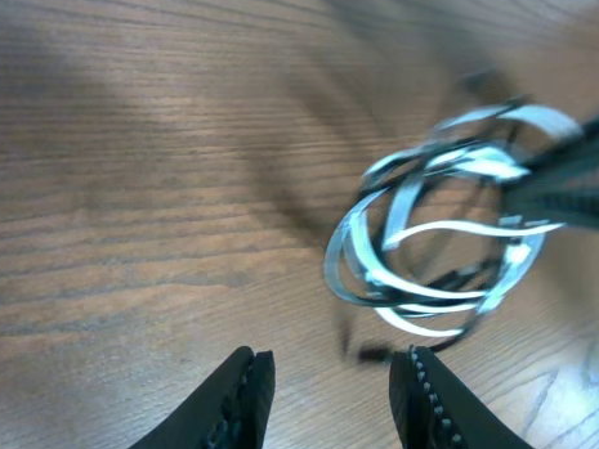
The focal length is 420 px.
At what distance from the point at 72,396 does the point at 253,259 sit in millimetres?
127

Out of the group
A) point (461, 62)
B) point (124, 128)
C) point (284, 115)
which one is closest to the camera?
point (124, 128)

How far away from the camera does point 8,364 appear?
223mm

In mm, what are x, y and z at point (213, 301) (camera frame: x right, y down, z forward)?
(-55, 50, 275)

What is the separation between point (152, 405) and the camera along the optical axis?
0.247 m

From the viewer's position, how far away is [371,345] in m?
0.322

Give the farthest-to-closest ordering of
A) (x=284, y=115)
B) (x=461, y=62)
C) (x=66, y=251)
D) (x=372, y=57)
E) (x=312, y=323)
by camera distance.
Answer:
(x=461, y=62) > (x=372, y=57) > (x=284, y=115) > (x=312, y=323) > (x=66, y=251)

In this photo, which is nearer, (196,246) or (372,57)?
(196,246)

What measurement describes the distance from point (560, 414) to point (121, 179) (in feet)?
1.512

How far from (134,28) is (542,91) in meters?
0.490

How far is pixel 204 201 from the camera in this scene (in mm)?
286

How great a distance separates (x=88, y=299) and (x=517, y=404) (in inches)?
14.79

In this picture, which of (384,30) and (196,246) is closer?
(196,246)

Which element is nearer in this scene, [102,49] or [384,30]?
[102,49]

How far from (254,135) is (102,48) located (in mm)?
111

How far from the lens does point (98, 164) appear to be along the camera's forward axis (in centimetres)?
26.2

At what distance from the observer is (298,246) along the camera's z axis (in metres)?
0.311

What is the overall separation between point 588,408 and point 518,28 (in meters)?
0.471

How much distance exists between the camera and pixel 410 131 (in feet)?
1.281

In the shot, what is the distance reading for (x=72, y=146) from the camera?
0.258 m

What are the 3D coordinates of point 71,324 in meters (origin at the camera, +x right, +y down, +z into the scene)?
(-0.124, 0.055, 0.238)

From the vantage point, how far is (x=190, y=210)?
281 millimetres

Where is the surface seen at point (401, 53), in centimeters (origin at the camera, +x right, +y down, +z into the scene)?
(10.2, -17.1, 40.9)
